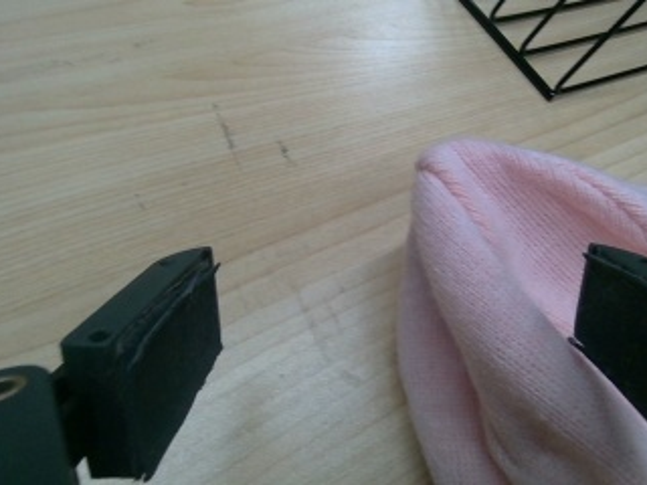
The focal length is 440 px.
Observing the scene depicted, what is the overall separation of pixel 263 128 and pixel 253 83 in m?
0.029

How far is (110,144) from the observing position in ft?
0.624

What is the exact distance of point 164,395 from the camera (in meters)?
0.075

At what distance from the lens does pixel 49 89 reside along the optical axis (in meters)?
0.203

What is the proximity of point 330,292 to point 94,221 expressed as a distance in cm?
9.4

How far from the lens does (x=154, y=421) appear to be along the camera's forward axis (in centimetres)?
7.2

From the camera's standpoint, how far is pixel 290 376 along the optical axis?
0.147 m

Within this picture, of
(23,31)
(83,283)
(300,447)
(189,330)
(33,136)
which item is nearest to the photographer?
(189,330)

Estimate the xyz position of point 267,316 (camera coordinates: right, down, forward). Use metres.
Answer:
(-0.019, 0.026, 0.157)

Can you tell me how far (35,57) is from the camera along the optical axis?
21.3cm

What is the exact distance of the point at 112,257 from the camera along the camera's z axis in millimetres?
164

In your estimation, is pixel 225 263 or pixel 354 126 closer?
pixel 225 263

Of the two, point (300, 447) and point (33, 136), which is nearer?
point (300, 447)

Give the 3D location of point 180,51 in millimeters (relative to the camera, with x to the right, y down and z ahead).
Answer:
(-71, -95, 221)

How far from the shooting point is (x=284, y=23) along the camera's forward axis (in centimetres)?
23.9

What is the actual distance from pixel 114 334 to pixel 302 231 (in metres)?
0.113

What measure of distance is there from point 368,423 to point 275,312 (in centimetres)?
4.9
